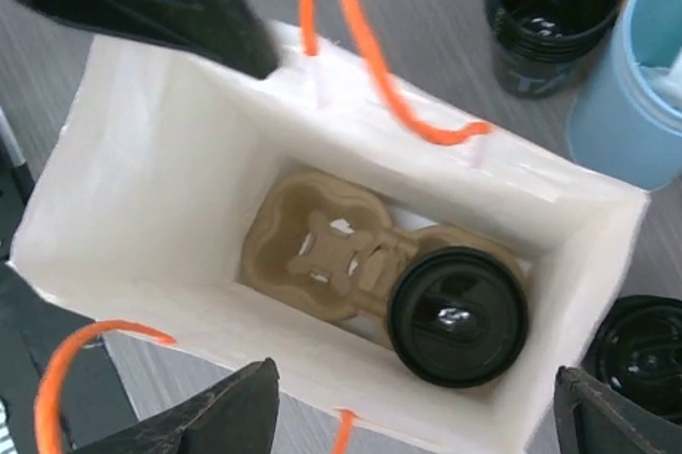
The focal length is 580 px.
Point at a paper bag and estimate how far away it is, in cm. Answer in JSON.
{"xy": [173, 151], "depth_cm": 28.2}
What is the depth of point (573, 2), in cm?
42.4
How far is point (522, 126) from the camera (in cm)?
48.1
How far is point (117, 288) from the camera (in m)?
0.257
